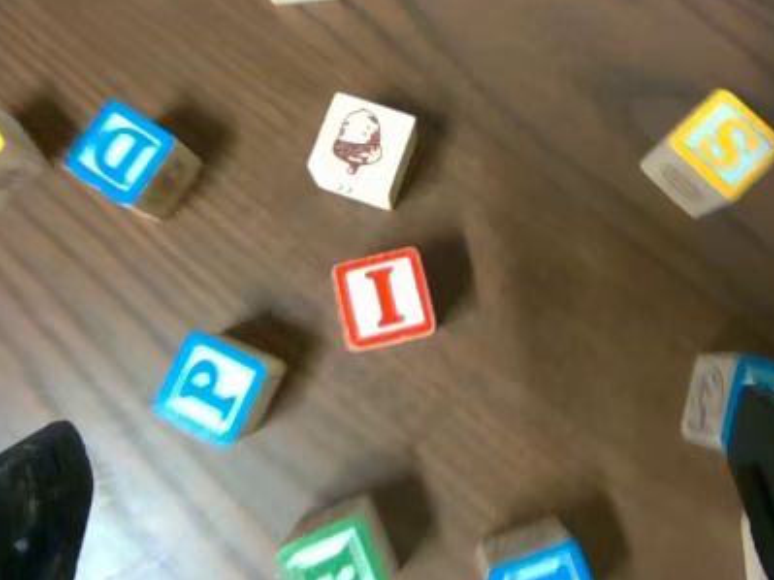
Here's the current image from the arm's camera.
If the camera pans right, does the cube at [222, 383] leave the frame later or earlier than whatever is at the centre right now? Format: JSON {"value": "earlier"}
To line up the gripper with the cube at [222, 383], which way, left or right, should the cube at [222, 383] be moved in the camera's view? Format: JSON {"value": "right"}
